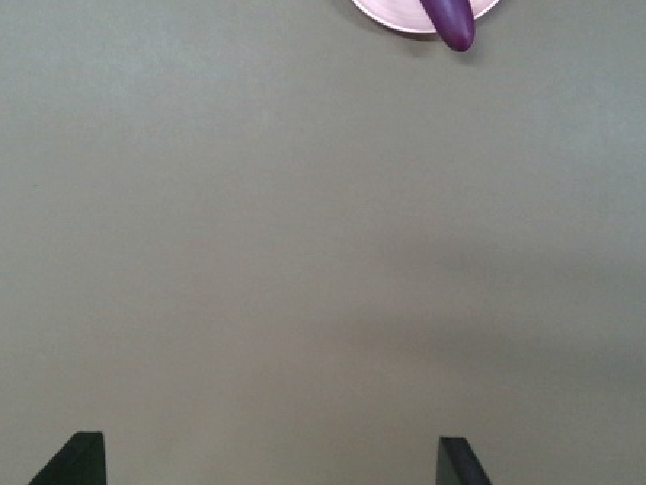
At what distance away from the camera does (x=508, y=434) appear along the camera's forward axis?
67.2 centimetres

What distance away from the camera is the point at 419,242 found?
2.068 feet

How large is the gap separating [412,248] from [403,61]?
0.653ft

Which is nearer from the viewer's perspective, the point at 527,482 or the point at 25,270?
the point at 25,270

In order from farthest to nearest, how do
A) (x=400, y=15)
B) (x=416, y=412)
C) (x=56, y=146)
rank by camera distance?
(x=416, y=412) > (x=56, y=146) > (x=400, y=15)

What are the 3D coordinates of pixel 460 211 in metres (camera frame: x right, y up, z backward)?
(0.151, 0.033, -0.624)

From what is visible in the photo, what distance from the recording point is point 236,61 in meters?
0.596

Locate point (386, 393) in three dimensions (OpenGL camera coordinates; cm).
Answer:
(7.5, -17.9, -66.3)

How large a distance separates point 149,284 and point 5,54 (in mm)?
290

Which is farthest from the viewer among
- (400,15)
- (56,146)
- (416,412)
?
(416,412)

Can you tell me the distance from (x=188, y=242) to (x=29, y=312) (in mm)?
209

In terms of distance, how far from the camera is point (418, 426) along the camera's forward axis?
0.671 meters

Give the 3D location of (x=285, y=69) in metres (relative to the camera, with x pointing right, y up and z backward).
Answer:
(-0.039, 0.182, -0.598)

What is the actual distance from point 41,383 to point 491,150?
587mm

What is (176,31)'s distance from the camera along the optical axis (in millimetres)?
591

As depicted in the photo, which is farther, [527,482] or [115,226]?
[527,482]

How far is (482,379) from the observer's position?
0.659m

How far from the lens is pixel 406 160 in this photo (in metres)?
0.614

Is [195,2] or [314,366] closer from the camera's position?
[195,2]

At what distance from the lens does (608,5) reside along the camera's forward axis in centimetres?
58.5

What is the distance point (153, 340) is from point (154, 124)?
0.246 meters

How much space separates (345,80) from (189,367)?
37.0 cm

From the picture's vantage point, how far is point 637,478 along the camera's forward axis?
683 millimetres
